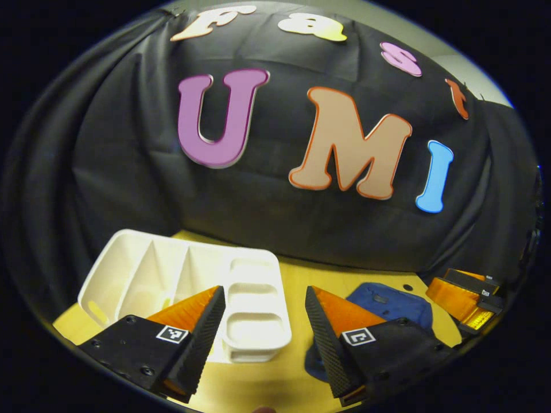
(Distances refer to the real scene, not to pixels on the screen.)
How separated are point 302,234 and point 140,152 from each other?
2.051ft

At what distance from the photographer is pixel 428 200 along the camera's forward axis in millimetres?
443

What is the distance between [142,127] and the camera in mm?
429

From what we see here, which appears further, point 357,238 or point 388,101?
point 357,238

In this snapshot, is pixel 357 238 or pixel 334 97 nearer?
pixel 334 97

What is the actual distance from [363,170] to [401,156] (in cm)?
13.7

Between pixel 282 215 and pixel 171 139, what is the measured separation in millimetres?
446

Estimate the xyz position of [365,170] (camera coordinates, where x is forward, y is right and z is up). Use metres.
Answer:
(0.468, 0.256, 0.116)

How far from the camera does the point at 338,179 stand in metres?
0.478

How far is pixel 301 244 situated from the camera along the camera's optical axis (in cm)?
60.8

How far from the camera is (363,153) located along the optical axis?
0.445 meters

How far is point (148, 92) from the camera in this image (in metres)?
0.366

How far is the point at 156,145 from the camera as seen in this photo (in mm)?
474

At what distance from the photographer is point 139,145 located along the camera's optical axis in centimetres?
44.9

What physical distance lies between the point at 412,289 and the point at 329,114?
755 mm

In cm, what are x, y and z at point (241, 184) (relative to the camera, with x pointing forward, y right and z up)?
(52.2, -9.7, 7.3)
